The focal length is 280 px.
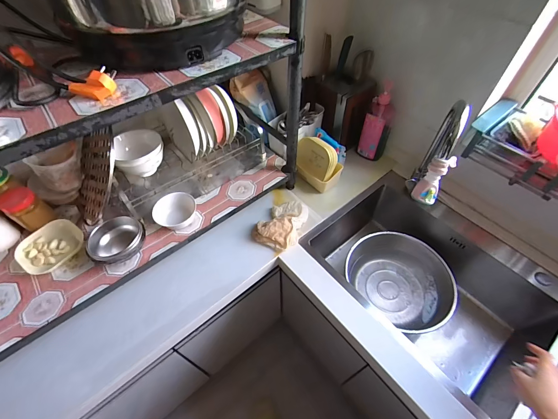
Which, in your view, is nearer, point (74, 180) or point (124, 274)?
point (124, 274)

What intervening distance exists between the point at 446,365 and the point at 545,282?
1.152 ft

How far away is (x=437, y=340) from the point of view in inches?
33.02

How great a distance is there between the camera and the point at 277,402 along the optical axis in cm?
141.6

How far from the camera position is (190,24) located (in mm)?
496

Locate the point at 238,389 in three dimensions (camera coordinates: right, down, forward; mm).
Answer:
(-183, 819, 1290)

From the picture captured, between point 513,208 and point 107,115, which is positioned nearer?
point 107,115

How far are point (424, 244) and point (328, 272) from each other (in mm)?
372

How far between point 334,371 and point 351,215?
0.741 meters

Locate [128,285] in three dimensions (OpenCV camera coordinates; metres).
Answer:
(-0.374, 0.190, 0.704)

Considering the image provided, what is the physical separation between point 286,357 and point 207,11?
146.3cm

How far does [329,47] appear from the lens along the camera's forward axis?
33.34 inches

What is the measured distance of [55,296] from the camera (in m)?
0.631

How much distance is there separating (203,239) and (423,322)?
2.349ft

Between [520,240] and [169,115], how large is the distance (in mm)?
1094

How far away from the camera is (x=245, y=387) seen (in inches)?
51.17

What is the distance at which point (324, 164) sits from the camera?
0.910 meters

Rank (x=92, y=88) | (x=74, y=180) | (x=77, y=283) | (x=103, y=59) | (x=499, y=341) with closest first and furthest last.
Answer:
(x=92, y=88) → (x=103, y=59) → (x=77, y=283) → (x=74, y=180) → (x=499, y=341)

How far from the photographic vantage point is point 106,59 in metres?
0.510

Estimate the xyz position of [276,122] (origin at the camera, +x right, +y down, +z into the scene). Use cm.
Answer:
(-0.8, -27.9, 90.6)

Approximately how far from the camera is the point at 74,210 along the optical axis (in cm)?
79.7

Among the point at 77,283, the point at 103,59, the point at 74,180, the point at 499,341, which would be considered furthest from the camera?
the point at 499,341

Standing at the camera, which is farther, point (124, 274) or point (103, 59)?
point (124, 274)
